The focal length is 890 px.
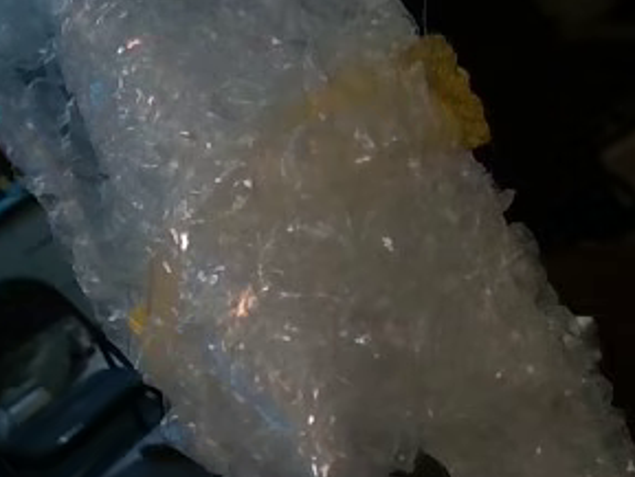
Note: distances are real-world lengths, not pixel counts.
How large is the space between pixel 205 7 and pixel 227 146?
0.027m

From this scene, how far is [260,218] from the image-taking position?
10.0 cm

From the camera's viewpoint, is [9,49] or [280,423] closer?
[280,423]

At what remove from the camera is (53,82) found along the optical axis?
12.4 centimetres

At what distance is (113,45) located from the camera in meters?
0.120

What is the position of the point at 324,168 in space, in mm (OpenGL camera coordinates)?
(1, 8, -104)

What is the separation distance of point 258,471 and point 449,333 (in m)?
0.029

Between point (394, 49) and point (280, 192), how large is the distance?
1.19 inches

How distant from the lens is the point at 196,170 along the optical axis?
10.5 cm

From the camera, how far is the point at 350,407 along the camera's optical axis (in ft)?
0.293

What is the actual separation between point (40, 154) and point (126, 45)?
1.9 cm

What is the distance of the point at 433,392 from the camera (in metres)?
0.100

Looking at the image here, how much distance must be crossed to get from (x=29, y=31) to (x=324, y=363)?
0.228ft

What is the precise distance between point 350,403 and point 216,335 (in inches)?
0.66

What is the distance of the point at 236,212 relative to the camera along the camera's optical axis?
10.1 centimetres

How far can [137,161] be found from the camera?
0.110 m

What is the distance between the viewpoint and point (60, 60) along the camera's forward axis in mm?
124

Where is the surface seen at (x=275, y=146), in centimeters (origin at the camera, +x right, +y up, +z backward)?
(-0.5, 1.0, -10.5)

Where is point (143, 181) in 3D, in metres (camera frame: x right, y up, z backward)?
(-0.021, 0.007, -0.108)
